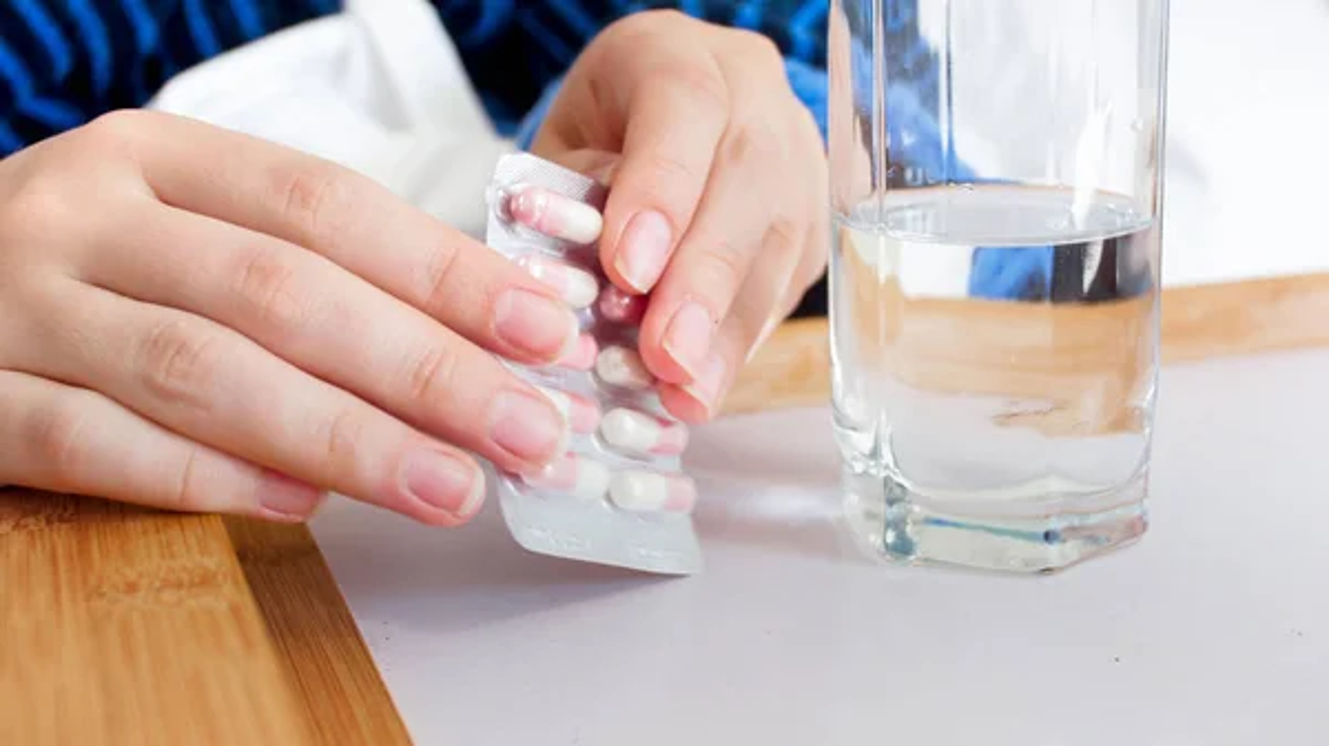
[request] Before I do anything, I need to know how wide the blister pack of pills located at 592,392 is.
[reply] about 3.7cm
